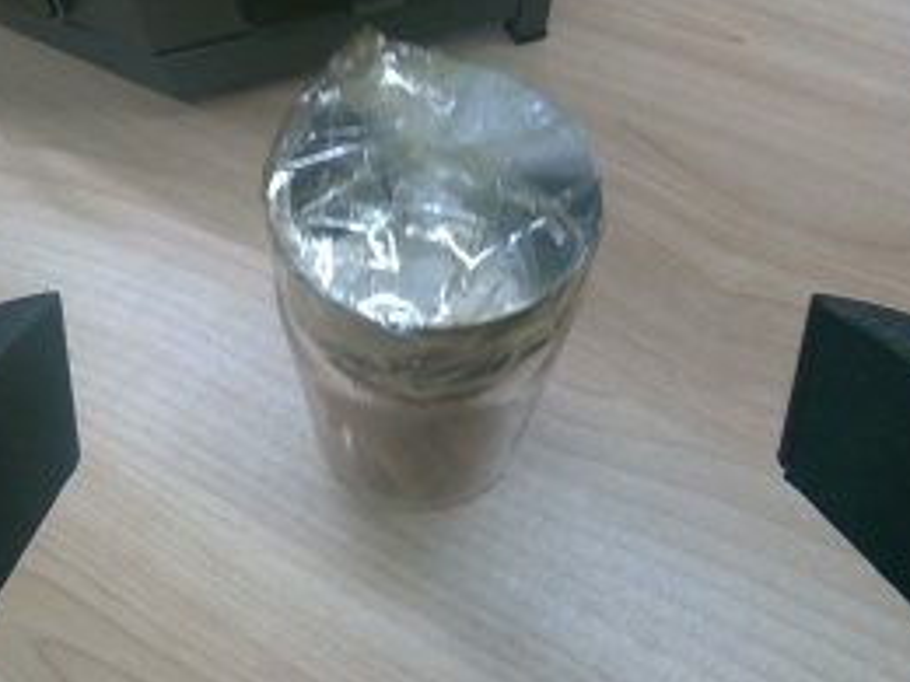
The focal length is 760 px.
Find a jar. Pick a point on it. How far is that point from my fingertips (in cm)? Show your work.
Where the fingertips would meet: at (418, 328), depth ≈ 11.2 cm
Jar: at (428, 288), depth ≈ 10.8 cm
Forward = object depth - fingertip depth = 10.8 - 11.2 = -0.4 cm
Right of the fingertips ≈ 0.1 cm
Down from the fingertips ≈ -0.6 cm
Total distance = √(forward² + right² + down²) = √((-0.4)² + 0.1² + (-0.6)²) = 0.7 cm
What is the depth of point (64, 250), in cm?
23.6
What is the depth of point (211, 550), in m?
0.189
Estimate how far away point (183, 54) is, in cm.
23.7
